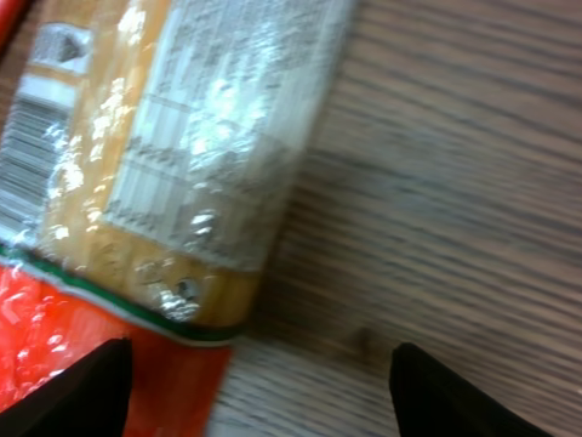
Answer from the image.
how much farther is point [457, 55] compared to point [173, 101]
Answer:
0.030 meters
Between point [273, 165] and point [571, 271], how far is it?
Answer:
0.091 meters
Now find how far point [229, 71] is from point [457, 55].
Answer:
0.071 meters
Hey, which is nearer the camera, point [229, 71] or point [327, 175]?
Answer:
point [229, 71]
